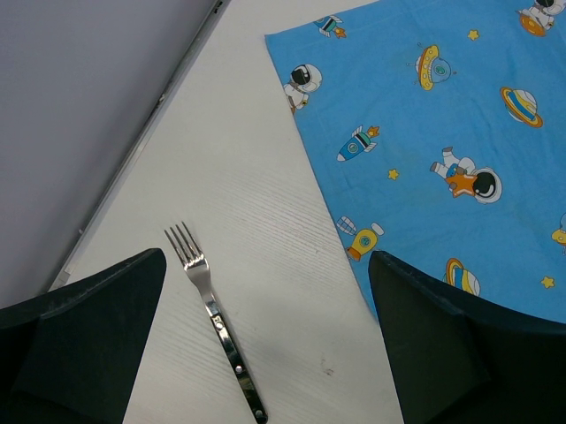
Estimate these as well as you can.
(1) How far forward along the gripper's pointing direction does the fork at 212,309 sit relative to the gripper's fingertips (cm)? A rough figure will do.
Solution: approximately 7 cm
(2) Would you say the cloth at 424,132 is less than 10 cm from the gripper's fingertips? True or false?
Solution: false
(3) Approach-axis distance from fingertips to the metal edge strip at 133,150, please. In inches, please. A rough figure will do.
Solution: approximately 9 in
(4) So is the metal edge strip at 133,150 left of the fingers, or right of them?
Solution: left
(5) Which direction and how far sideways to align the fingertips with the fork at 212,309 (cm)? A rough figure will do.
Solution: 6 cm left
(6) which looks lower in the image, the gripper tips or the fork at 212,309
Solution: the fork at 212,309
